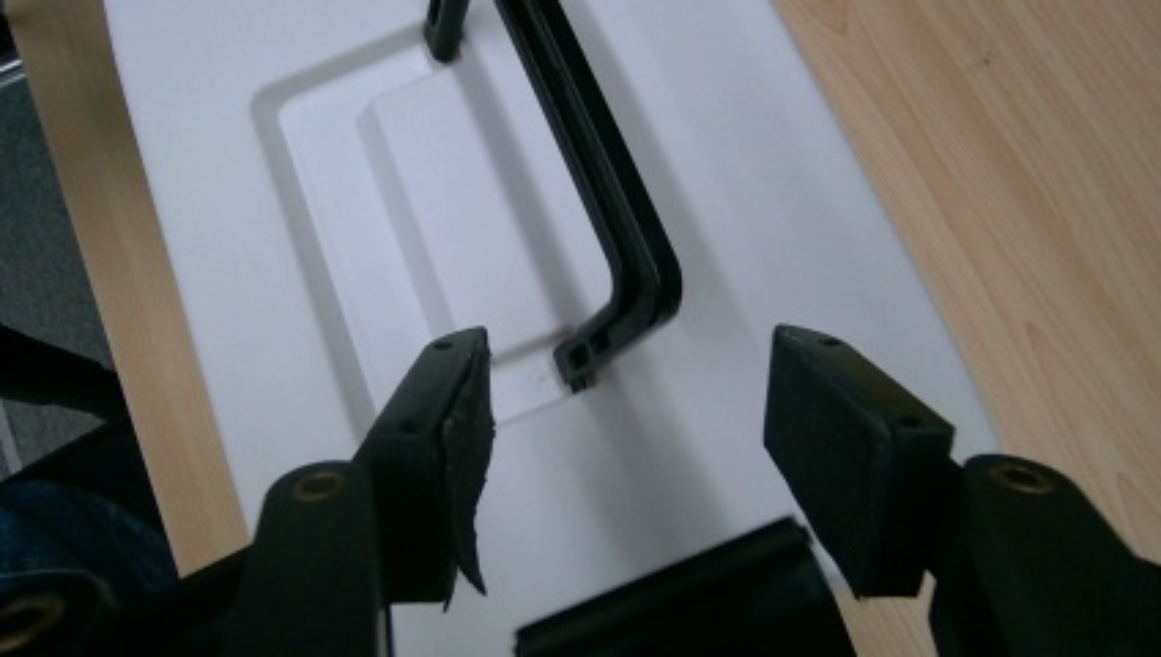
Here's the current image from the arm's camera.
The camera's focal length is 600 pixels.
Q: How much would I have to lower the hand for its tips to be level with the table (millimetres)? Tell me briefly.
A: To bring its tips level with the table, the hand must descend 173 mm.
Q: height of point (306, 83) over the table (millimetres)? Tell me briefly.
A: Point (306, 83) is 127 mm above the table.
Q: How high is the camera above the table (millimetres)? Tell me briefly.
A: The camera is 285 mm above the table.
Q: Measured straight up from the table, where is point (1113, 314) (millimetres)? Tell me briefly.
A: Point (1113, 314) is 0 mm above the table.
